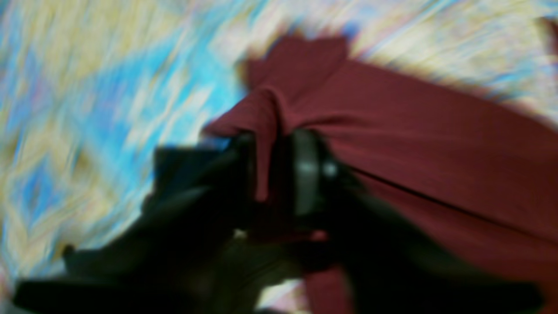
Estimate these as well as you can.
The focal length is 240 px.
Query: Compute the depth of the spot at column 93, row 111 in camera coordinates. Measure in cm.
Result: 14.9 cm.
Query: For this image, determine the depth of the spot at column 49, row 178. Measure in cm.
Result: 14.2 cm.
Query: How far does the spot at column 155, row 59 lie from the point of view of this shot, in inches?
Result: 6.2 in.
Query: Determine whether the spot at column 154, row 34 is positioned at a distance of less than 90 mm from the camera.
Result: No.
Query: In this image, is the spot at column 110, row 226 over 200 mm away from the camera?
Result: No.
